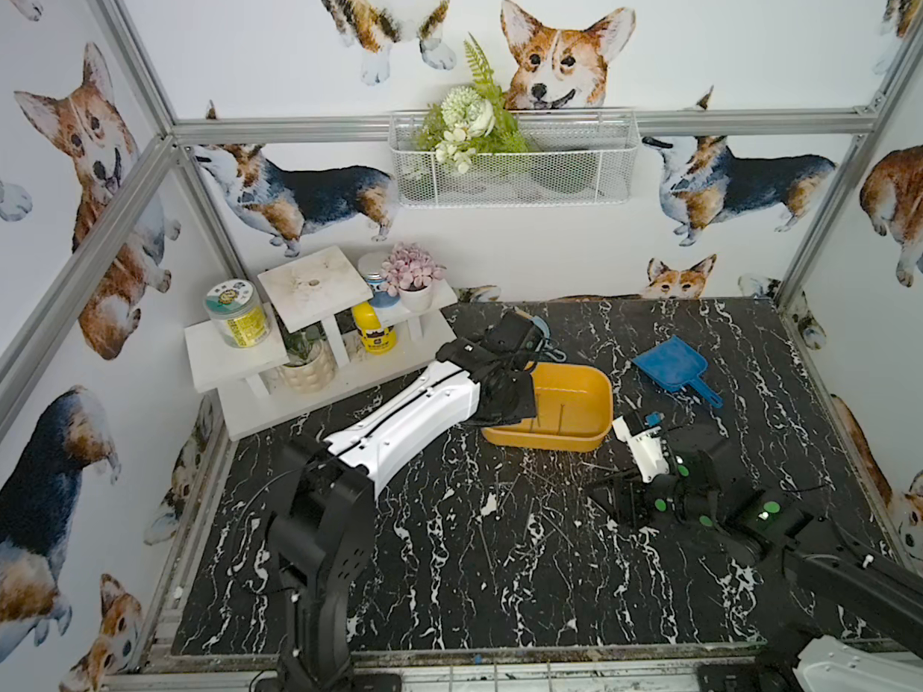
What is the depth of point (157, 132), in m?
0.916
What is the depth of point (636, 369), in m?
1.123
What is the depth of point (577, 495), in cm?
95.3
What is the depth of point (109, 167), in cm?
80.8
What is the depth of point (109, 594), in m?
0.786
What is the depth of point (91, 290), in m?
0.717
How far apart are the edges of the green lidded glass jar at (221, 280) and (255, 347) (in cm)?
12.3
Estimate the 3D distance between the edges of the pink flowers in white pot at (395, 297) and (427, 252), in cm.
9.4
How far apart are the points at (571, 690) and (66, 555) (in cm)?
68.4
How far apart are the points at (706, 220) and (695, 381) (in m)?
0.331
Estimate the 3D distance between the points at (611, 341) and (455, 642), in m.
0.652
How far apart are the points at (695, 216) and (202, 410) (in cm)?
103.0
